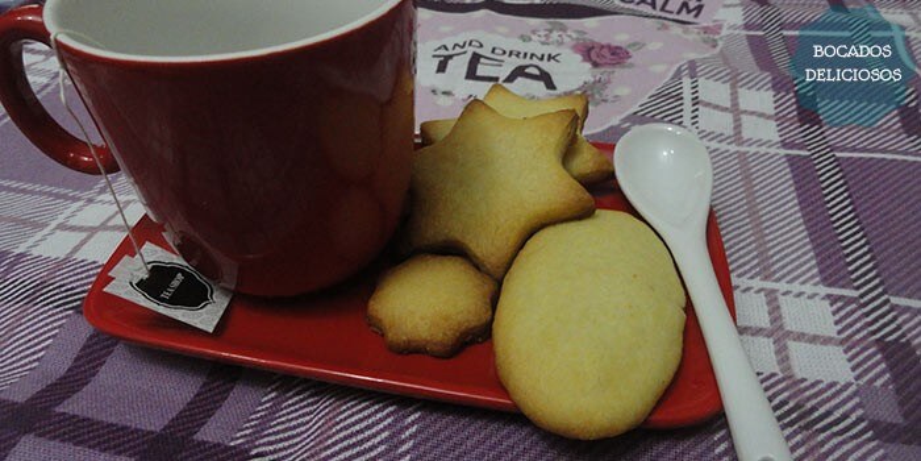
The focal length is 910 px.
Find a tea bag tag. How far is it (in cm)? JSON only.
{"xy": [169, 287], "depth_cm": 29.5}
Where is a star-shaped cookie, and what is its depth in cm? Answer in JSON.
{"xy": [524, 108], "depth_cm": 34.7}
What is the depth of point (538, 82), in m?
0.454
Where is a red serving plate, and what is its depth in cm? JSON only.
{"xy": [362, 349], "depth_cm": 28.0}
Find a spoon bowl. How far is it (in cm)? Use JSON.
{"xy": [666, 173], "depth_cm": 33.8}
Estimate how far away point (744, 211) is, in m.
0.348
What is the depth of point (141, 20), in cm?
28.8
